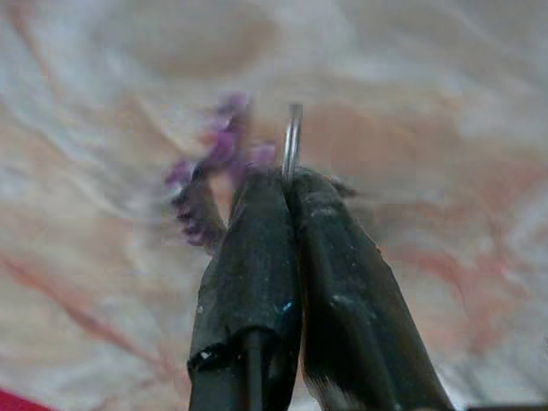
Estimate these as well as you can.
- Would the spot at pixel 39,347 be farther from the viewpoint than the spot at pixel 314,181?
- yes
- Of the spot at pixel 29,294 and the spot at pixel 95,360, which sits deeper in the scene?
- the spot at pixel 95,360
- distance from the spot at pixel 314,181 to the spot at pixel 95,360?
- 33.6 cm
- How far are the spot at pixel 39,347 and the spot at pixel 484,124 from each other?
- 37.9 cm
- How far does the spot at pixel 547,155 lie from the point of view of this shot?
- 23.2 cm
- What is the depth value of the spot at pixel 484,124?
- 20.8 cm
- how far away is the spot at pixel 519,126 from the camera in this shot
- 21.3 cm
